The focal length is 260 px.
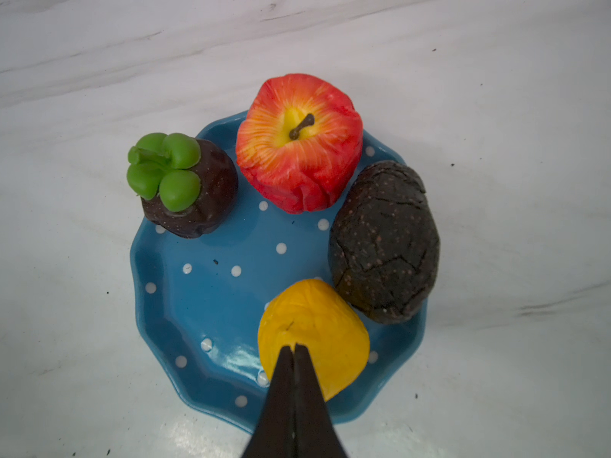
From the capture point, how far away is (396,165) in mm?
135

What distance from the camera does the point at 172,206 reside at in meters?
0.14

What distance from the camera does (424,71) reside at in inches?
7.93

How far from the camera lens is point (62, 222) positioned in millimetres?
212

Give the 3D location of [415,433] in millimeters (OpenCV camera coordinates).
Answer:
(64, 112, 158)

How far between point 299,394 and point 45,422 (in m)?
0.23

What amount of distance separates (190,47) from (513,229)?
0.981 ft

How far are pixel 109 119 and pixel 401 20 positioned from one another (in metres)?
0.27

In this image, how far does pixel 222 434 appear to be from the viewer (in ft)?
0.55

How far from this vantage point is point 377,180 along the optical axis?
0.427 feet

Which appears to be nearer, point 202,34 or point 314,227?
point 314,227

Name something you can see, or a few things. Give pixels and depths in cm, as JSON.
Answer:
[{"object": "red apple", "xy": [298, 142], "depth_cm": 11.8}, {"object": "dark brown avocado", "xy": [385, 241], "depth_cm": 11.7}, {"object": "dark green-topped fruit", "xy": [182, 184], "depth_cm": 13.2}, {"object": "yellow lemon", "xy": [327, 321], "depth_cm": 11.6}, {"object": "blue polka-dot fruit bowl", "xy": [189, 317], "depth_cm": 17.5}]

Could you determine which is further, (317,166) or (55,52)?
(55,52)

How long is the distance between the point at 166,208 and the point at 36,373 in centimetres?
17.8

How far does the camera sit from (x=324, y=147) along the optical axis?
120 mm

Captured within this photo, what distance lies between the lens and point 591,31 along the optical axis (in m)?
0.19

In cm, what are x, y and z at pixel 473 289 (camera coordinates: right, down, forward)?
(10.6, 3.5, 16.9)

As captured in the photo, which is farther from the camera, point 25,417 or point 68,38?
point 68,38
